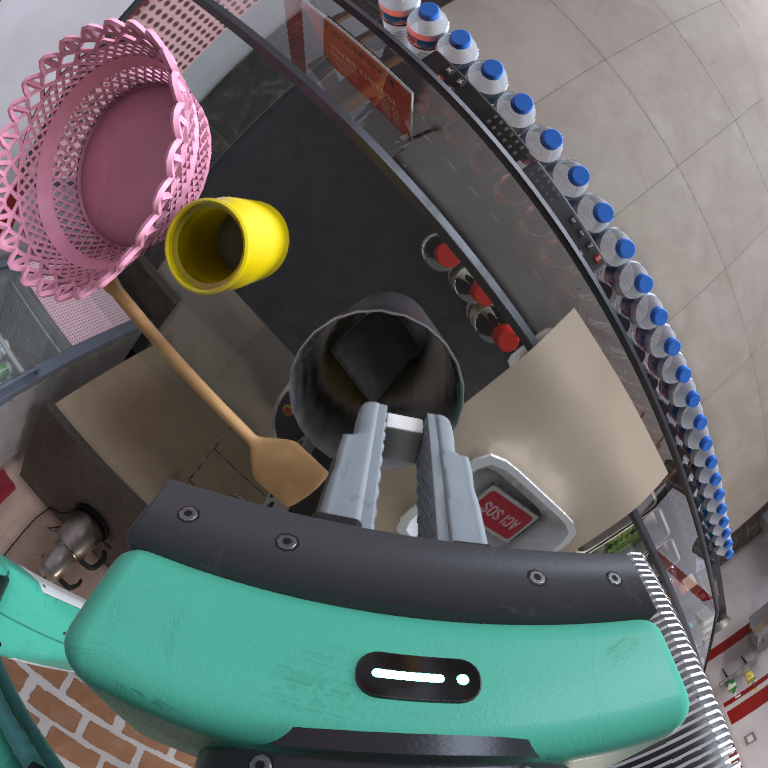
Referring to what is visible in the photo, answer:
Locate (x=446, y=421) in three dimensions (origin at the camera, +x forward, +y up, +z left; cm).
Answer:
(15.4, -1.5, -2.5)

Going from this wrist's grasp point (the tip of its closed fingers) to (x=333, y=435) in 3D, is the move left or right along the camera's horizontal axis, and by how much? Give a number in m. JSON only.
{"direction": "left", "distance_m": 0.035}

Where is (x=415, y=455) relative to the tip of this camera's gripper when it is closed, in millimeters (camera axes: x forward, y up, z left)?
(-7, -10, -5)

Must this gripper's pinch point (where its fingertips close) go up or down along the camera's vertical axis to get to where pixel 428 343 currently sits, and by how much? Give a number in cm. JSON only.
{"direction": "up", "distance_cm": 4.9}

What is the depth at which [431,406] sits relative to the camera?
224mm

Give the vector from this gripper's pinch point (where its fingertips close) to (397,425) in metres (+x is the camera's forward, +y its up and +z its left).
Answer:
(-0.010, 0.003, 0.002)

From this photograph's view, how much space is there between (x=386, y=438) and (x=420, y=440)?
14mm

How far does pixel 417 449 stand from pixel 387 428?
1.5 centimetres

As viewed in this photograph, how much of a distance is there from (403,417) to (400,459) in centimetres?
1.8

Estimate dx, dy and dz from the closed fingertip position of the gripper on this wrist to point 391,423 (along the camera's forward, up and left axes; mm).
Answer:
(-10, 3, 5)

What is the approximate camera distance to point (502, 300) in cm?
27.8

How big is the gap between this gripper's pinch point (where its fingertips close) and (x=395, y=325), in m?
0.125

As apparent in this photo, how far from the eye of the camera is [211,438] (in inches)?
61.96

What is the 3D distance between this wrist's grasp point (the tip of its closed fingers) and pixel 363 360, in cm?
8.9

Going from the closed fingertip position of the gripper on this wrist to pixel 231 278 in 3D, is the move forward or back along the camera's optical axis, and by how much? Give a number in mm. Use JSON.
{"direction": "forward", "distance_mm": 42}

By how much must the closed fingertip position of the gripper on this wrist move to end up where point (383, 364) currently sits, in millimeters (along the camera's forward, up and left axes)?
(91, 32, 8)

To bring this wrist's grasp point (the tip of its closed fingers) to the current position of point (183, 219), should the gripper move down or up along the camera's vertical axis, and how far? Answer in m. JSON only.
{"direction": "up", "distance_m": 0.118}

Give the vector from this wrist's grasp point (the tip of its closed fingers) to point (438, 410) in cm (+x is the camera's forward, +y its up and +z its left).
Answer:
(4.9, 0.4, -2.2)

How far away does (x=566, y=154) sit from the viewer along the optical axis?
4.292 feet

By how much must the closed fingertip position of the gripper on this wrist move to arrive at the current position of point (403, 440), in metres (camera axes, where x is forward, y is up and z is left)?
(-0.010, -0.004, 0.000)
